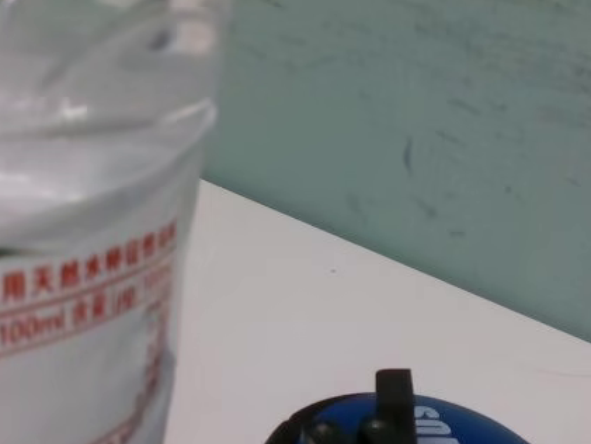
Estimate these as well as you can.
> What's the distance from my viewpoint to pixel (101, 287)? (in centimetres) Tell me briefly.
Seen from the camera, pixel (101, 287) lies at a depth of 6.9 cm.
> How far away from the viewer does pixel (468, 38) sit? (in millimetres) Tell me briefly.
In camera coordinates, pixel (468, 38) has a depth of 342 mm.
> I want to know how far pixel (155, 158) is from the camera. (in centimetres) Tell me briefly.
Pixel (155, 158) has a depth from the camera of 44.6 cm.
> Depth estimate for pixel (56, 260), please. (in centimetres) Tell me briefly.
The range from the camera to pixel (56, 260) is 6.4 cm.
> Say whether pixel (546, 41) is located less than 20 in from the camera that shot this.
yes
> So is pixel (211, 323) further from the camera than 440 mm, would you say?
no
